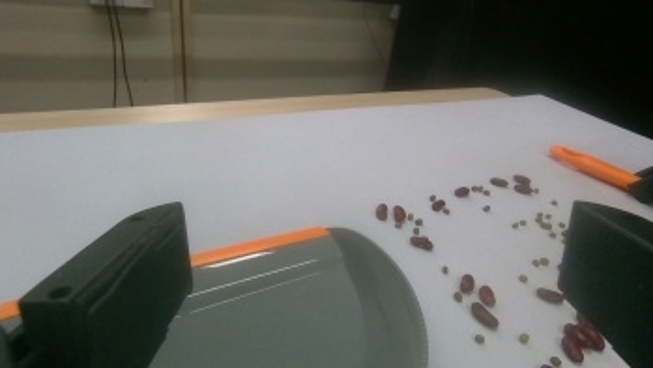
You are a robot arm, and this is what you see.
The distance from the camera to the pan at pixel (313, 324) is 21 centimeters.
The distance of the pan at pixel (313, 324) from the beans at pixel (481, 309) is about 10 centimeters.
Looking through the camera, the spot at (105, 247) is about 7 centimeters away.
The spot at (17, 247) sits 23 centimeters from the camera.
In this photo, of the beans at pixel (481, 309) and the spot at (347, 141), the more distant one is the spot at (347, 141).
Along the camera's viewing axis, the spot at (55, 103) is 124 centimeters out.
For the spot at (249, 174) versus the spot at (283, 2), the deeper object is the spot at (283, 2).
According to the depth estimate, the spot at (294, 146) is 39 centimeters from the camera.
